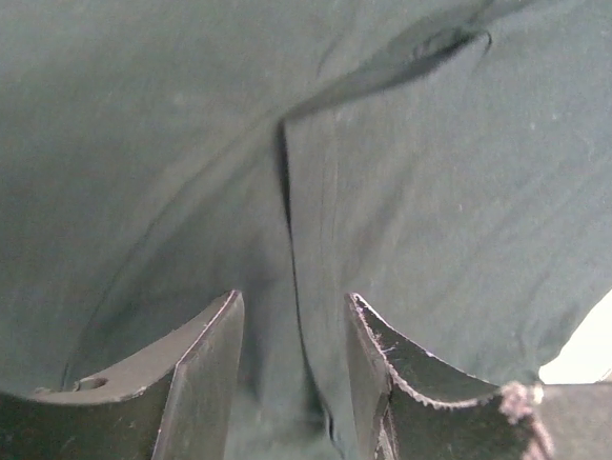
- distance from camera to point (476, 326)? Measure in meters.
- That's 0.267 m.
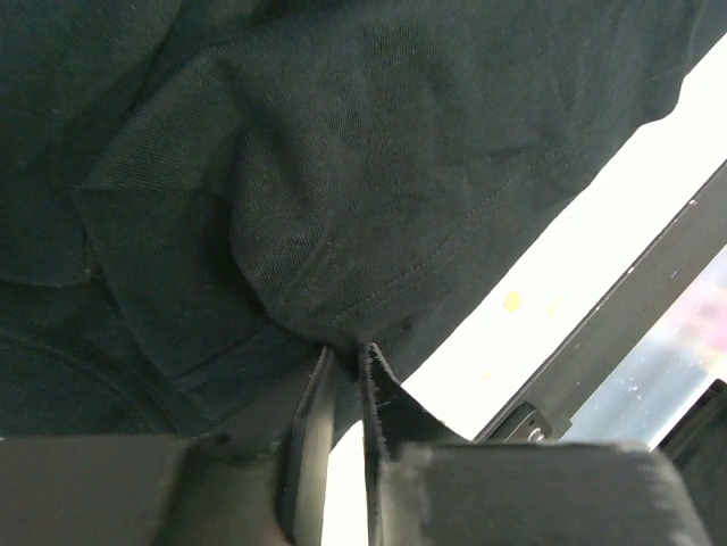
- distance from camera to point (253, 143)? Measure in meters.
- That's 0.099 m.
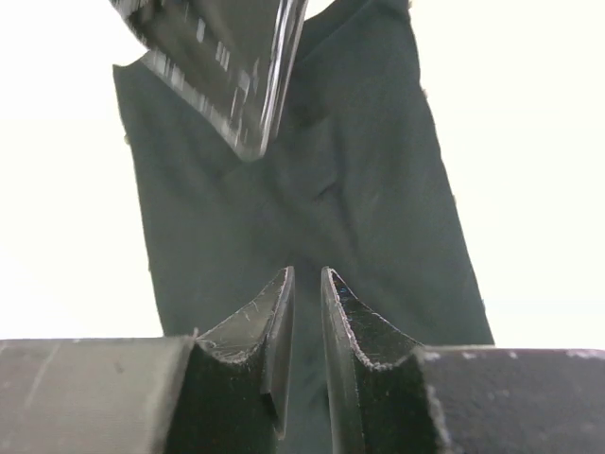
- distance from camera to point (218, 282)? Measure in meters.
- That's 0.271 m.
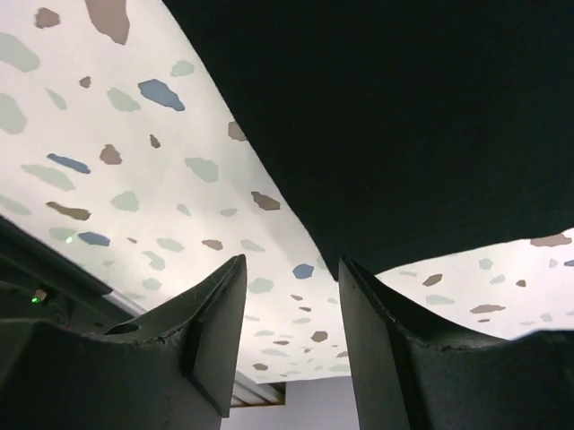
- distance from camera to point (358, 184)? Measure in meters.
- That's 0.149 m.
